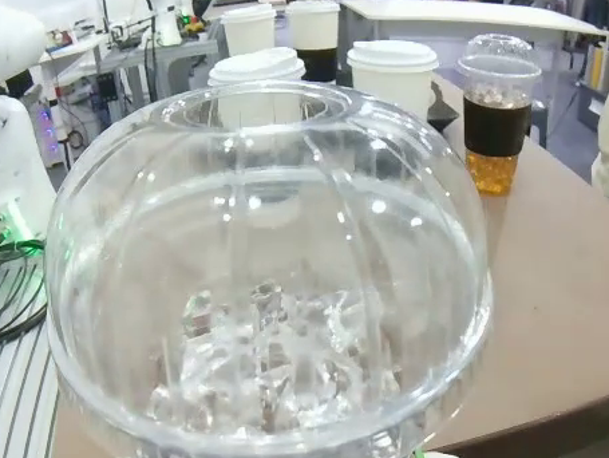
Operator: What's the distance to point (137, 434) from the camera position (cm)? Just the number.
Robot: 7.6
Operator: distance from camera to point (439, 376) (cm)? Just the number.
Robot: 8.6
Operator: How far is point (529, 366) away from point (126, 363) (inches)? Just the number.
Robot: 12.4
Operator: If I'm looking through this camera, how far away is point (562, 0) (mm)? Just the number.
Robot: 4573
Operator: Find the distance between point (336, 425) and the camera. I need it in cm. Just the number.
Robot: 7.9
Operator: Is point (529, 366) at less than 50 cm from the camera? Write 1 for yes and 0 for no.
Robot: 1
